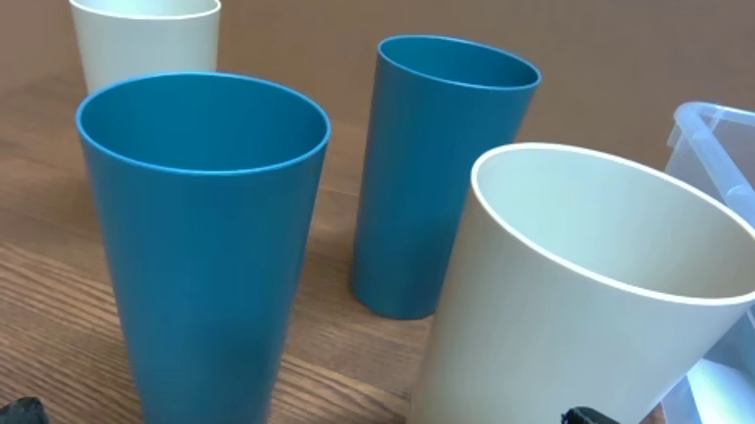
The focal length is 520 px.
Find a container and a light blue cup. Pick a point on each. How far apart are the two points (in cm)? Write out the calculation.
Container: pixel (743, 405), depth ≈ 32.2 cm
Light blue cup: pixel (205, 141), depth ≈ 23.8 cm
Difference in the image plane ≈ 35.2 cm
Depth difference = 32.2 - 23.8 = 8.4 cm
Straight-line distance = √(difference in the image plane² + depth difference²) = √(35.2² + 8.4²) = 36.2 cm
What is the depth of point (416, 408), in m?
0.224
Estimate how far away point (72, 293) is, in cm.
34.2
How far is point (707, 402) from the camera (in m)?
0.322
